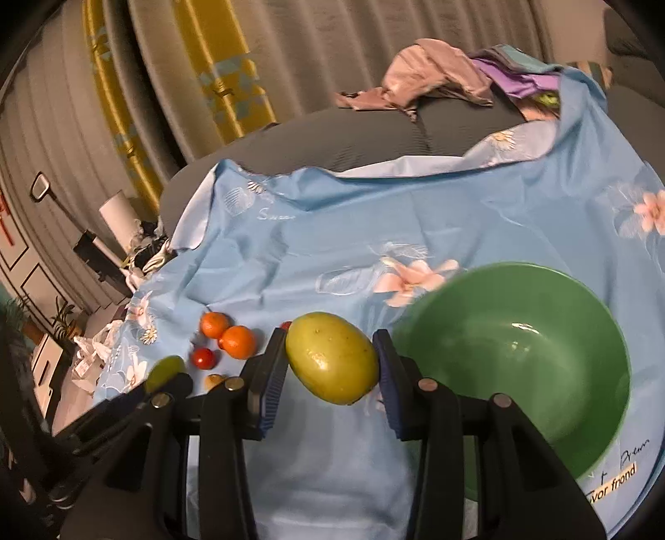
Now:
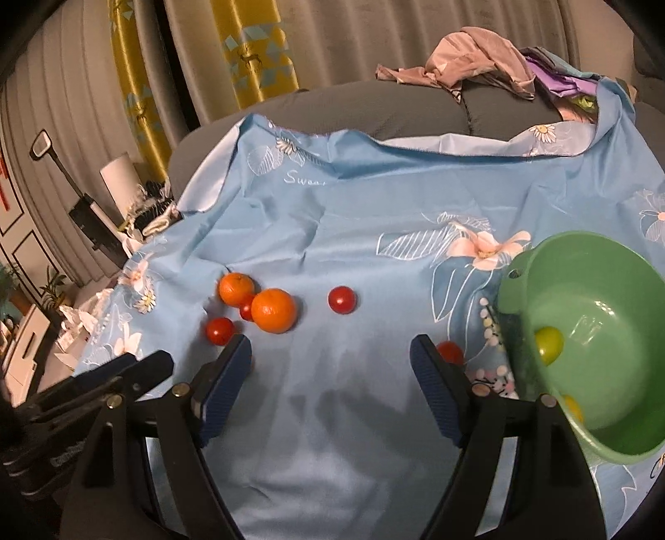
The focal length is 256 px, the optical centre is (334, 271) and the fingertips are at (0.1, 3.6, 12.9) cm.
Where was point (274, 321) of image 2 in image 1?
[238, 352]
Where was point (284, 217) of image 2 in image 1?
[252, 258]
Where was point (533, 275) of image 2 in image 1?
[447, 307]
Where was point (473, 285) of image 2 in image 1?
[387, 320]
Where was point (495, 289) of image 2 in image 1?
[406, 323]
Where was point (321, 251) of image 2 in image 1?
[275, 292]
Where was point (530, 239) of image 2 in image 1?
[457, 267]
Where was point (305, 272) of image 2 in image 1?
[265, 309]
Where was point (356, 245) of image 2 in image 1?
[302, 285]
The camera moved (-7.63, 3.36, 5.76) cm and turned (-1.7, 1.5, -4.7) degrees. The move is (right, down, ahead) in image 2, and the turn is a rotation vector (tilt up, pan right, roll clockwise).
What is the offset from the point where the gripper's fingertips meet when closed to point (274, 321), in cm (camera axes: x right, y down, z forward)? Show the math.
Match in image 1: (238, 352)
Lens distortion: too large to triangulate
Depth by eye: about 23.0 cm
Right of the camera: about -5.6 cm
Down from the camera: about 4.7 cm
Offset = (right, down, depth) - fingertips = (-5.6, 4.7, 23.0) - (0.1, 3.6, 12.9) = (-5.7, 1.1, 10.1) cm
Would closing now pinch that exact spot? no
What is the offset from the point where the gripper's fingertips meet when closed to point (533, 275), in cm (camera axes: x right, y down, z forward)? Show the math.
Match in image 1: (447, 307)
Lens distortion: too large to triangulate
Depth by eye: about 15.3 cm
Right of the camera: about 15.4 cm
Down from the camera: about 0.3 cm
Offset = (right, down, depth) - fingertips = (15.4, 0.3, 15.3) - (0.1, 3.6, 12.9) = (15.3, -3.3, 2.4) cm
Would closing now pinch that exact spot? no
